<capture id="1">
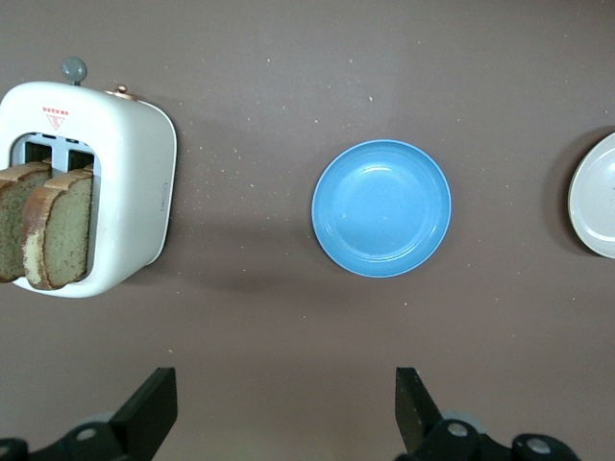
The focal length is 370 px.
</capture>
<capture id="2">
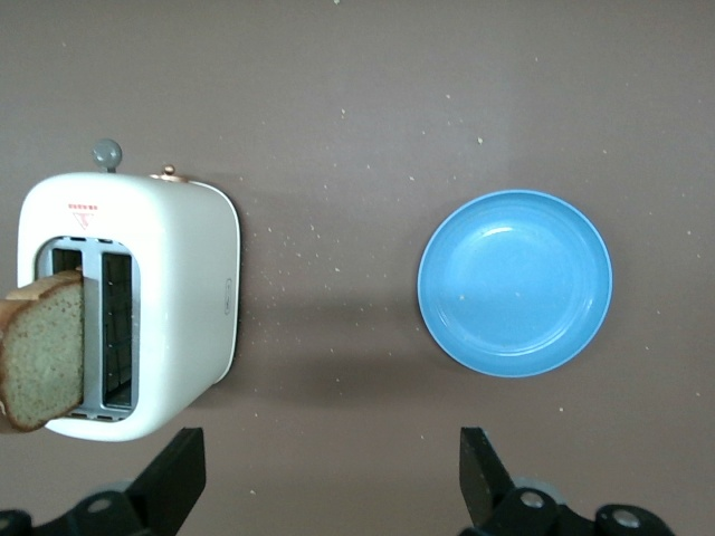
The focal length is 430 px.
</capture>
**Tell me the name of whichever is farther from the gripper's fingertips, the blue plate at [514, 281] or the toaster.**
blue plate

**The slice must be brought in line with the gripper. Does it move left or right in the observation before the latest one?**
right

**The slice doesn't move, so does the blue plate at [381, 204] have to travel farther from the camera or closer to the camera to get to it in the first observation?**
closer

